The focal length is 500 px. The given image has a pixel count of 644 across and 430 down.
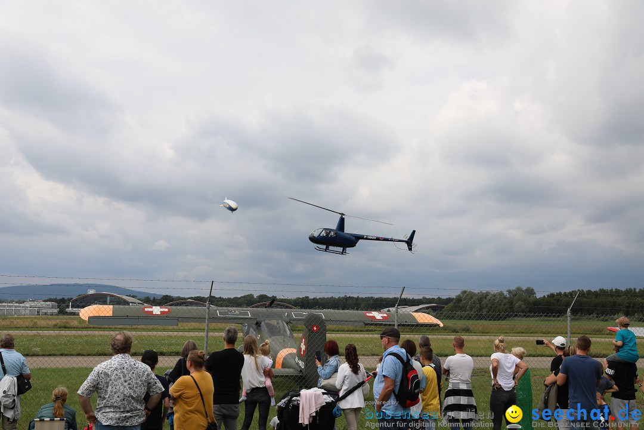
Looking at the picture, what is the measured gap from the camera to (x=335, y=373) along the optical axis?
6273mm

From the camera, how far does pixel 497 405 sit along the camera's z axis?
22.0 feet

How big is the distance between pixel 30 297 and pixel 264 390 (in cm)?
484

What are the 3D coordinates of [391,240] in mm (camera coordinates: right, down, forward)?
(5028, 1877, 35969)

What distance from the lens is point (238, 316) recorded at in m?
12.2

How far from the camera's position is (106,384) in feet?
14.1

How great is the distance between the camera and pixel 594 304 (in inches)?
462

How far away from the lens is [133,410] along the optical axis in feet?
14.4

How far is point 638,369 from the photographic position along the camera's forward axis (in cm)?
1559

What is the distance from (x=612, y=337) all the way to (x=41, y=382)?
21430mm

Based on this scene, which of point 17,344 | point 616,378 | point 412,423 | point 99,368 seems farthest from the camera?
point 17,344

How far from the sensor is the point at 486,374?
13.5 meters

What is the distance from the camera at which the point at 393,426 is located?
5266 mm

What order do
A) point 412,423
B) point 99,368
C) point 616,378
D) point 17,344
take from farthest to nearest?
point 17,344 → point 616,378 → point 412,423 → point 99,368

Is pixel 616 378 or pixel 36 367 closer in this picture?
pixel 616 378

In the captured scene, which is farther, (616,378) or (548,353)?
(548,353)

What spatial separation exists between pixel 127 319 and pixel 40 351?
7.50 metres

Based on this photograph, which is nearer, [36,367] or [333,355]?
[333,355]

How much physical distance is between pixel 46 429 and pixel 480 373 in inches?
453

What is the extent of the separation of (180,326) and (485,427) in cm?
2353

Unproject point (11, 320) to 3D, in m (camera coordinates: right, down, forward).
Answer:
(-9.46, 3.21, 15.15)

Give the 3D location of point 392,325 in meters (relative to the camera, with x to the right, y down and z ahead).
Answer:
(1.98, 3.11, 14.05)

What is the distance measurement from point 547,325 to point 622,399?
16.2ft
